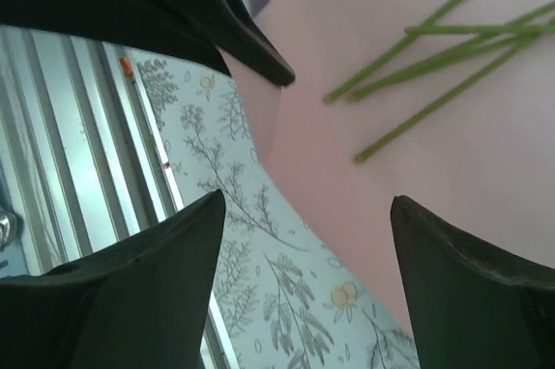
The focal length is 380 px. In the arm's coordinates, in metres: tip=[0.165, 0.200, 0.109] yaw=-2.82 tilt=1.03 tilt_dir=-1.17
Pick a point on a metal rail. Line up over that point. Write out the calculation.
Metal rail: pixel (77, 146)
Where the gripper would land: (327, 207)
Error right in the picture ≈ -0.183 m
Error up in the picture ≈ 0.043 m
Picture right, in the arm's axes = (cos(yaw), sin(yaw)) = (cos(-2.82), sin(-2.82)) = (-0.949, -0.316)
Picture up, in the arm's axes = (-sin(yaw), cos(yaw)) = (0.316, -0.949)
Move = error right × picture right + error up × picture up = -0.183 × (-0.949, -0.316) + 0.043 × (0.316, -0.949) = (0.187, 0.017) m
New position = tip + move = (0.165, 0.200) + (0.187, 0.017) = (0.352, 0.217) m
Distance to move = √(0.187² + 0.017²) = 0.188 m
Already lined up (within 0.02 m)? 0.188 ≥ 0.02, so no
